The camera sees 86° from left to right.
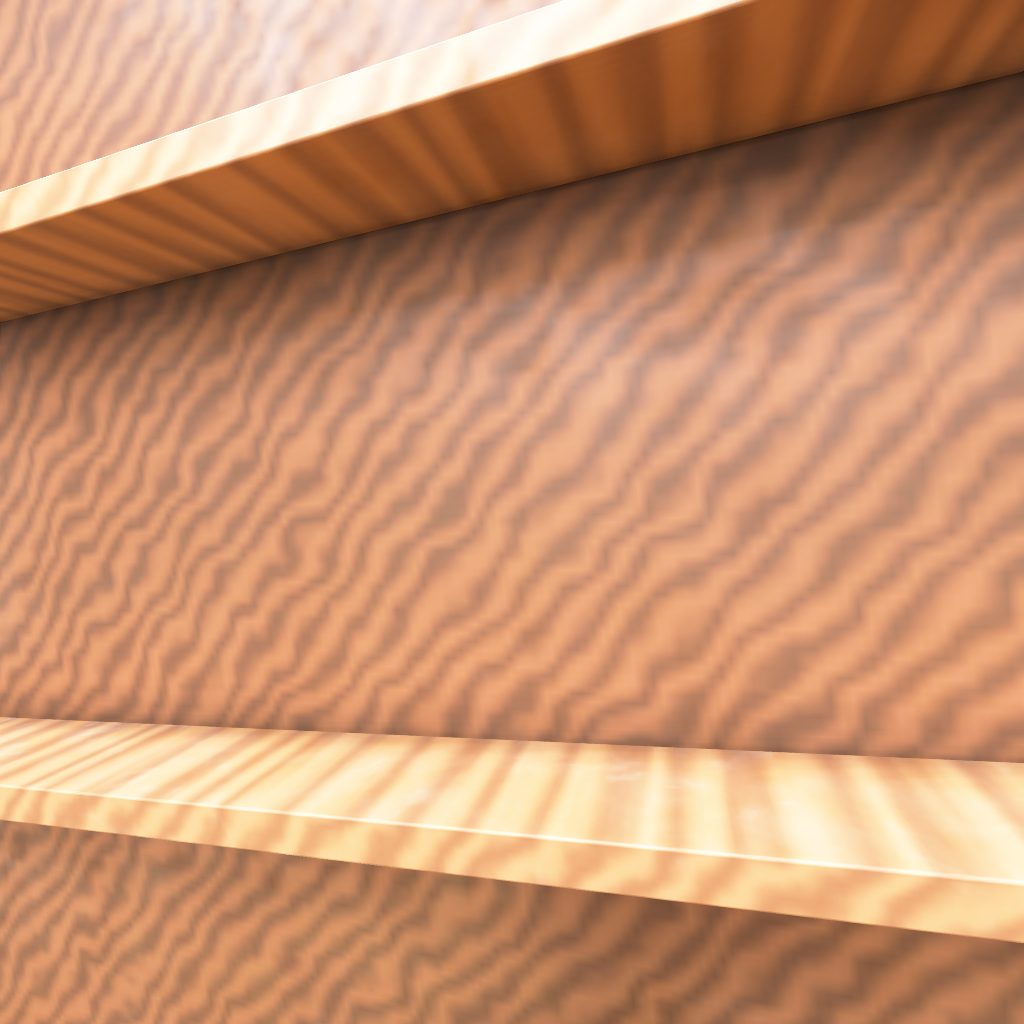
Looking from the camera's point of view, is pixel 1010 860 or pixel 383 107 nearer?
pixel 1010 860

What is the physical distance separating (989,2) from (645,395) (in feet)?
0.827

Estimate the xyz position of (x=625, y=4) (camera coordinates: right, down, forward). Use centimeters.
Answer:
(5.7, -25.5, 27.3)

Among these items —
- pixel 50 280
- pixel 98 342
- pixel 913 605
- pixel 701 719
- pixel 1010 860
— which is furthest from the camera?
pixel 98 342

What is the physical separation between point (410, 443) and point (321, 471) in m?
0.088

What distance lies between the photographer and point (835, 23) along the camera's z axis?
0.275 m

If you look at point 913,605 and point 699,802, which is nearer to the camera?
point 699,802

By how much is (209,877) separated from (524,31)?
0.724 meters

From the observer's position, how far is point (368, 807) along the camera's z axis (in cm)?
35.7

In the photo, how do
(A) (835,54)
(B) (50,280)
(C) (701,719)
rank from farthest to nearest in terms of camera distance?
(B) (50,280), (C) (701,719), (A) (835,54)

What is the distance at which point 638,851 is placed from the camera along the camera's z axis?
296 mm

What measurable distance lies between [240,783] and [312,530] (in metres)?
0.201

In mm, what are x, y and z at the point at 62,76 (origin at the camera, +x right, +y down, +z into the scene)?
(-432, -419, 522)

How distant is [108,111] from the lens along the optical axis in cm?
51.0

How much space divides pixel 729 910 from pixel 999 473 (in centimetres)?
35.1

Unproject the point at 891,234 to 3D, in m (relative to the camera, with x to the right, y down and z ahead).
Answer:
(0.241, -0.176, 0.345)

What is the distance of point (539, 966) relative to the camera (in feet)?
1.446

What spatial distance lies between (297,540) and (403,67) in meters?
0.351

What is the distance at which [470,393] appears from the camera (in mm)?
428

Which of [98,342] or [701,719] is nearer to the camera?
[701,719]

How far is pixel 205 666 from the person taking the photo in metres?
0.517

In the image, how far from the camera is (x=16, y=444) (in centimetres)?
56.8

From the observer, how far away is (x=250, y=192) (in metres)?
0.376
